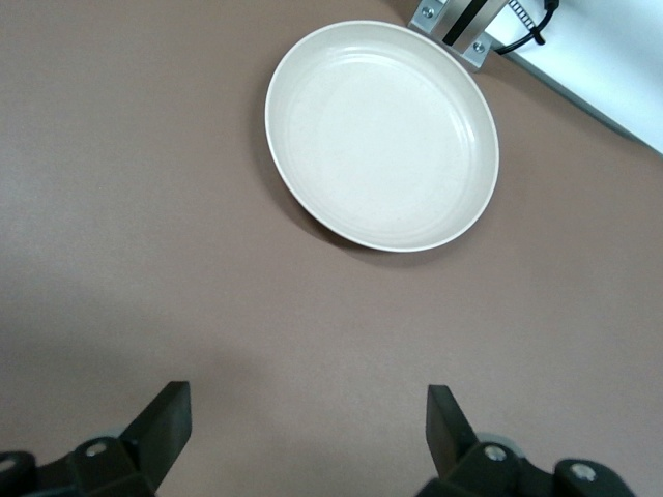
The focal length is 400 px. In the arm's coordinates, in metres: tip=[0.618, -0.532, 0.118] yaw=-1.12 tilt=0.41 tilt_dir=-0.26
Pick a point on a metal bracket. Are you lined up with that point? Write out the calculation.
Metal bracket: pixel (451, 23)
Spot straight below the gripper: (272, 380)
Offset right in the image ≈ 0.153 m
Offset up in the image ≈ 0.306 m
Image right, in the arm's axes = (cos(yaw), sin(yaw)) = (cos(-1.12), sin(-1.12)) = (0.436, -0.900)
Image up, in the arm's axes = (-sin(yaw), cos(yaw)) = (0.900, 0.436)
Move = offset right × image right + offset up × image up = 0.153 × (0.436, -0.900) + 0.306 × (0.900, 0.436) = (0.342, -0.004) m
Goal = tip + move = (0.618, -0.532) + (0.342, -0.004) = (0.960, -0.536) m
Distance to move = √(0.342² + (-0.004)²) = 0.342 m
Lined up (within 0.02 m)? 0.342 ≥ 0.02, so no
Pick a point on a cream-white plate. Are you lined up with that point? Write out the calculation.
Cream-white plate: pixel (382, 135)
Spot straight below the gripper: (272, 380)
Offset right in the image ≈ 0.088 m
Offset up in the image ≈ 0.196 m
Image right, in the arm's axes = (cos(yaw), sin(yaw)) = (cos(-1.12), sin(-1.12)) = (0.436, -0.900)
Image up, in the arm's axes = (-sin(yaw), cos(yaw)) = (0.900, 0.436)
Move = offset right × image right + offset up × image up = 0.088 × (0.436, -0.900) + 0.196 × (0.900, 0.436) = (0.215, 0.006) m
Goal = tip + move = (0.618, -0.532) + (0.215, 0.006) = (0.833, -0.526) m
Distance to move = √(0.215² + 0.006²) = 0.215 m
Lined up (within 0.02 m)? 0.215 ≥ 0.02, so no
